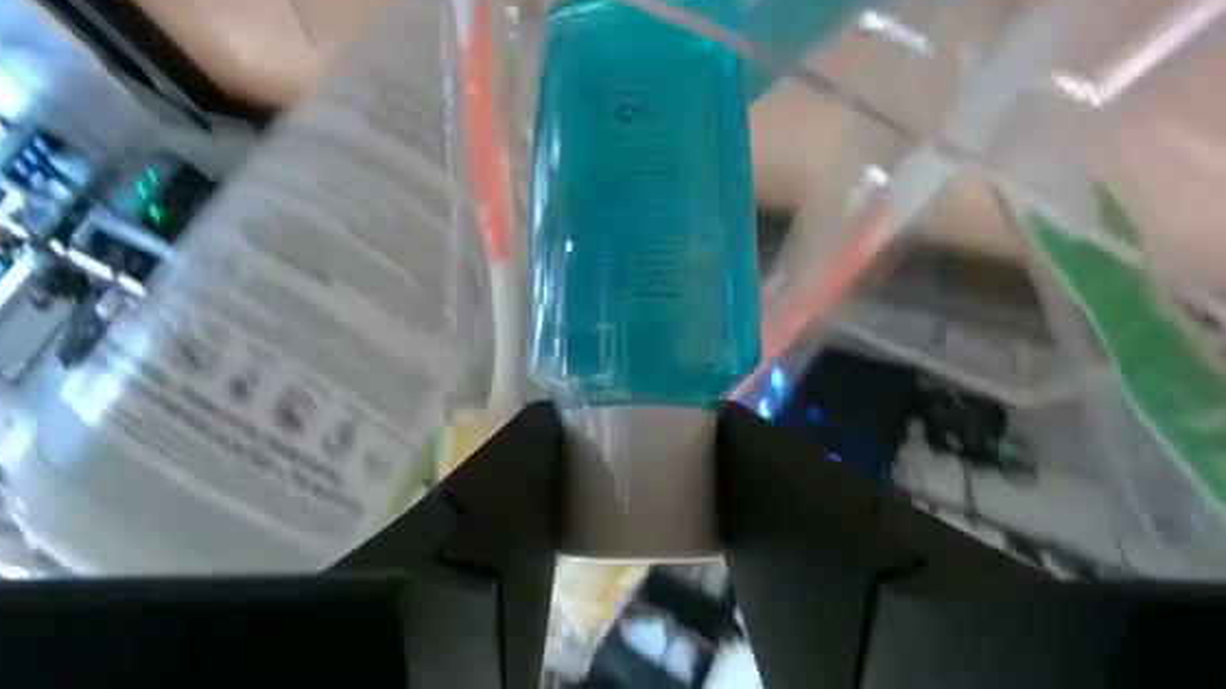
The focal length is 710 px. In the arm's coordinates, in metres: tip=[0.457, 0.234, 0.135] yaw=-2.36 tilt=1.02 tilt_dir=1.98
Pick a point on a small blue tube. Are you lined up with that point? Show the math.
Small blue tube: pixel (643, 208)
Where the gripper would land if it went straight down: above the image
Error right in the image: about -0.013 m
Error up in the image: about 0.024 m (measured in the arm's xy plane; from this camera angle, the point appears below the landing spot)
Image right, in the arm's axes = (cos(yaw), sin(yaw)) = (cos(-2.36), sin(-2.36)) = (-0.710, -0.704)
Image up, in the arm's axes = (-sin(yaw), cos(yaw)) = (0.704, -0.710)
Move = error right * image right + error up * image up = -0.013 * (-0.710, -0.704) + 0.024 * (0.704, -0.710) = (0.026, -0.008) m
Goal = tip + move = (0.457, 0.234) + (0.026, -0.008) = (0.483, 0.226) m
Distance to move = sqrt(0.026^2 + (-0.008)^2) = 0.027 m
Lined up (within 0.02 m)? 0.027 >= 0.02, so no
